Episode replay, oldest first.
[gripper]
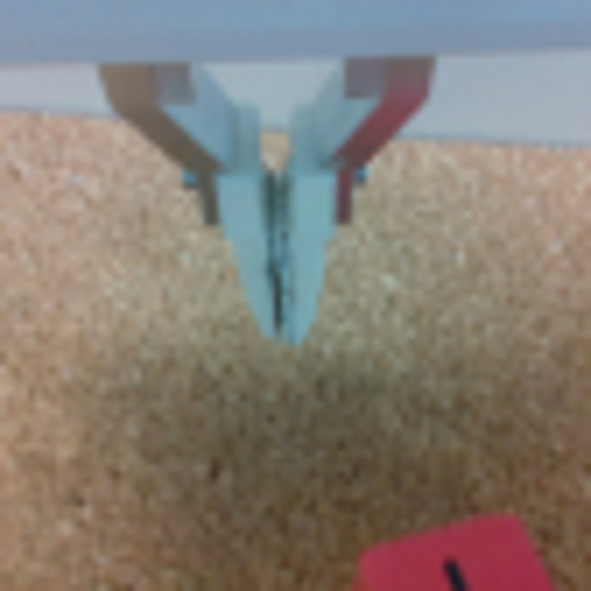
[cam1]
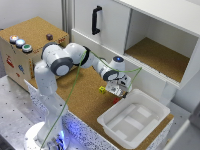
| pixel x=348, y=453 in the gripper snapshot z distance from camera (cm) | 20 |
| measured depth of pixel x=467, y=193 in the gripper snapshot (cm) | 27 |
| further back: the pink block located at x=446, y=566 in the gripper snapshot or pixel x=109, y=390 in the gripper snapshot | pixel x=109, y=390 in the gripper snapshot |
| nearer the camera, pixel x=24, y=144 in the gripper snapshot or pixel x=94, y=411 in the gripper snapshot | pixel x=94, y=411 in the gripper snapshot |
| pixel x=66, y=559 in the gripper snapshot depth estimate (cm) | 18 |
